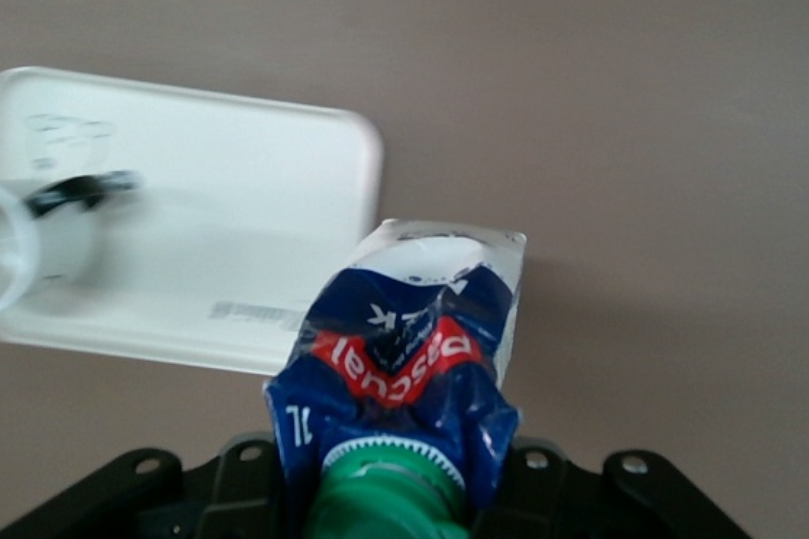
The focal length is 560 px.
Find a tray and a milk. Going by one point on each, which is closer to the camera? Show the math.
Tray: at (229, 206), depth ≈ 45.6 cm
Milk: at (403, 349), depth ≈ 12.9 cm
Compare the depths: 12.9 < 45.6
Answer: milk
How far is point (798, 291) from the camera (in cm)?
46.9
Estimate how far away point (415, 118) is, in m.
0.454
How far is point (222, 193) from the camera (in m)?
0.455
